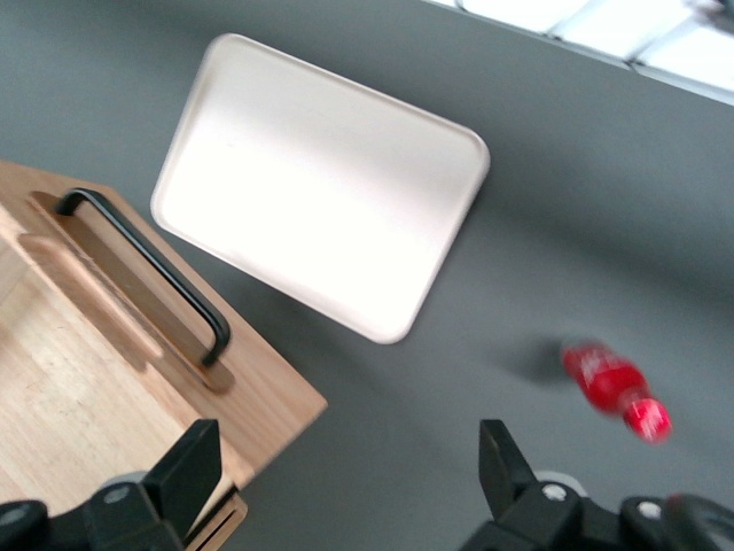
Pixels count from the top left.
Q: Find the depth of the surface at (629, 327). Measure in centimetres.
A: approximately 49.0 cm
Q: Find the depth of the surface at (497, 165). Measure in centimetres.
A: approximately 50.9 cm
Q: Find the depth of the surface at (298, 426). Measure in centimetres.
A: approximately 33.5 cm
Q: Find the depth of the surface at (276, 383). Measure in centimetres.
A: approximately 35.8 cm
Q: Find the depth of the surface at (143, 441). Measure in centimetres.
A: approximately 38.1 cm
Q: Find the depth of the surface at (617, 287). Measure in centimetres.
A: approximately 49.0 cm
